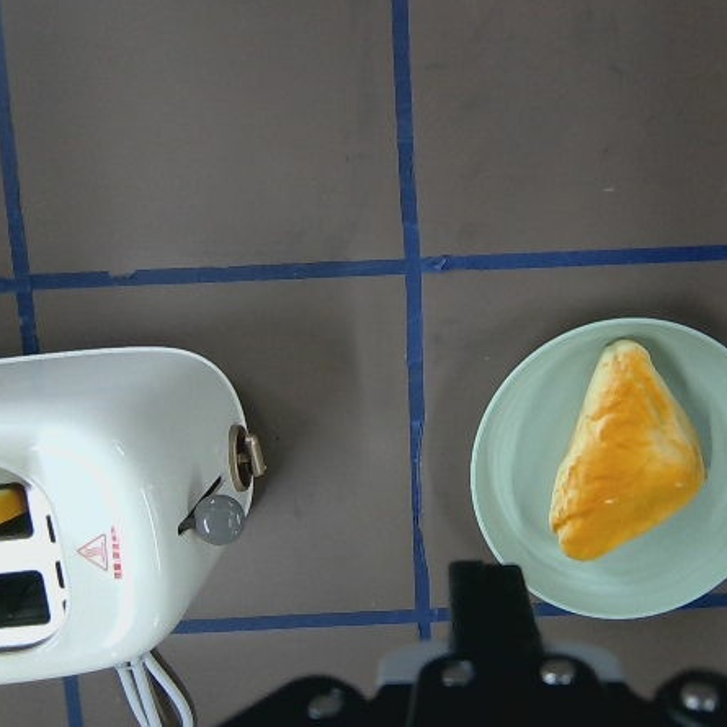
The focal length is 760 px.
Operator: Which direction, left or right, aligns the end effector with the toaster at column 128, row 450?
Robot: Left.
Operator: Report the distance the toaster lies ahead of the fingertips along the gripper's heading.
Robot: 0.181 m.
